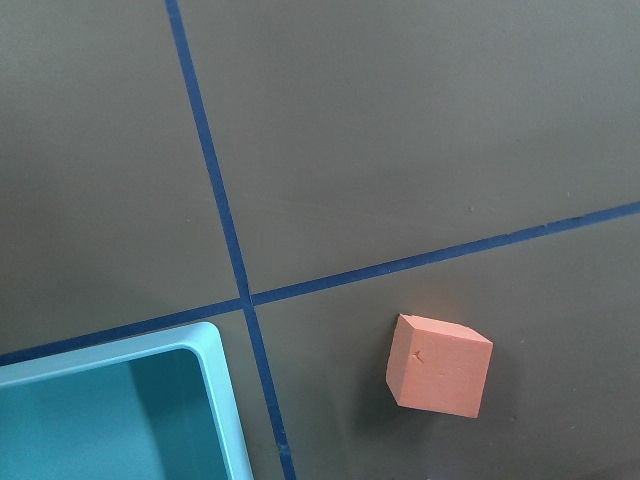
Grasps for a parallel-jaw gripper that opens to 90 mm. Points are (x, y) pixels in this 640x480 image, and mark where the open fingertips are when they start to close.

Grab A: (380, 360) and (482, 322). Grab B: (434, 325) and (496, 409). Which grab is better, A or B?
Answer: A

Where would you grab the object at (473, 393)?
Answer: [[383, 396], [454, 313]]

